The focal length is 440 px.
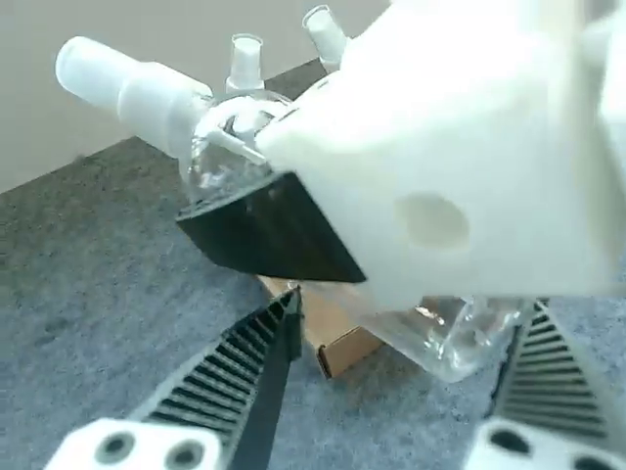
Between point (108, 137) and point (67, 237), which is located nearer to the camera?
point (67, 237)

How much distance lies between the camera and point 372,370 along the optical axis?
0.854 ft

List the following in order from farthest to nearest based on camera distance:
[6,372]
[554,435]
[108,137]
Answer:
1. [108,137]
2. [6,372]
3. [554,435]

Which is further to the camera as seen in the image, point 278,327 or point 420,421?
point 420,421

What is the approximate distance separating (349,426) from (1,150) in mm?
398

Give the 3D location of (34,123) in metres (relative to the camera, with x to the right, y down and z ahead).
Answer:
(-0.257, -0.103, 0.409)

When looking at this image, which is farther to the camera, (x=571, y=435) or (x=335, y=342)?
(x=335, y=342)

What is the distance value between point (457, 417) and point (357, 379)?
0.187 feet

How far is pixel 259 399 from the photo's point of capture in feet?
0.313

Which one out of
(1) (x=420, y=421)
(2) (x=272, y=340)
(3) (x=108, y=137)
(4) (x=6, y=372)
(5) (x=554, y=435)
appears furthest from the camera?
(3) (x=108, y=137)

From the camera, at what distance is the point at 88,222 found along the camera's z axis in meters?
0.399

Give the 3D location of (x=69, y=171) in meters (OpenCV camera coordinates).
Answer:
(-0.251, -0.065, 0.459)

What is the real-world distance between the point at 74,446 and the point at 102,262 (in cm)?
31.7

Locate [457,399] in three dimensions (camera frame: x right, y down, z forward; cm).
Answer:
(7.9, 9.0, 24.3)

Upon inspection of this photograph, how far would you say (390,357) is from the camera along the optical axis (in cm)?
26.4

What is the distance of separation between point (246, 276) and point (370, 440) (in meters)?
0.143

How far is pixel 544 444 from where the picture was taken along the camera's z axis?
0.230 feet

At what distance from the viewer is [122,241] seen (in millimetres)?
375

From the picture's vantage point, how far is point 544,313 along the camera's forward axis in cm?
10.6

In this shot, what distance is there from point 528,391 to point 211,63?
0.430 metres

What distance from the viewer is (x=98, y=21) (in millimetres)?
378

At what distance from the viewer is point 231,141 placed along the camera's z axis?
112 mm
